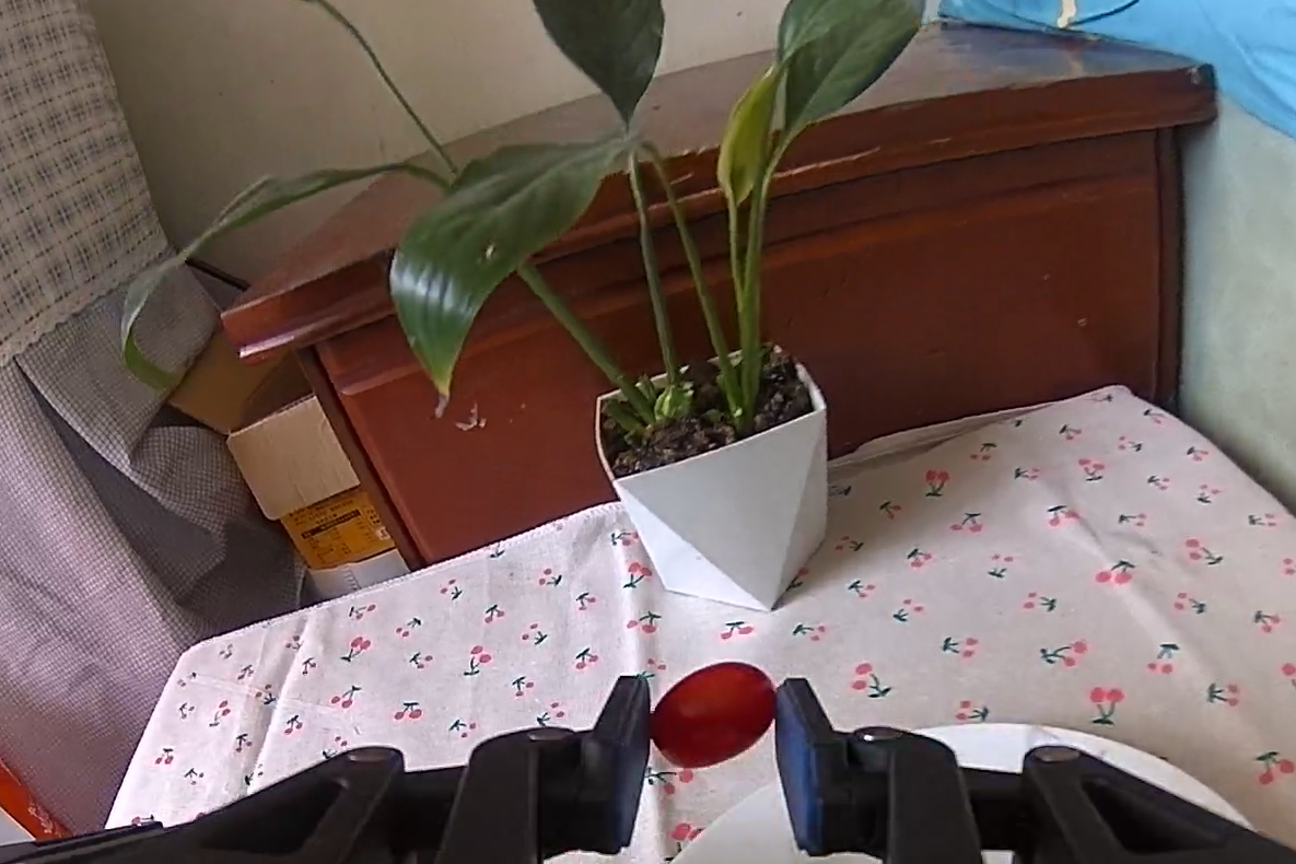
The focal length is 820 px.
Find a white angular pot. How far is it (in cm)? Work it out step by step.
Position in the image: (727, 523)
Endpoints: (627, 511), (826, 480)
Size in pixels = √((826 - 627)² + (511 - 480)²) = 201 px
Real size ≈ 8.3 cm
Depth = focal length · real size / size in pixels = 820 · 8.3 / 201 = 33.9 cm
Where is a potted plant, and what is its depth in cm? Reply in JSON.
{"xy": [715, 454], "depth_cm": 30.3}
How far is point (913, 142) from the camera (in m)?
0.319
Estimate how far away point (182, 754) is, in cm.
34.5
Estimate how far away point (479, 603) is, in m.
0.401
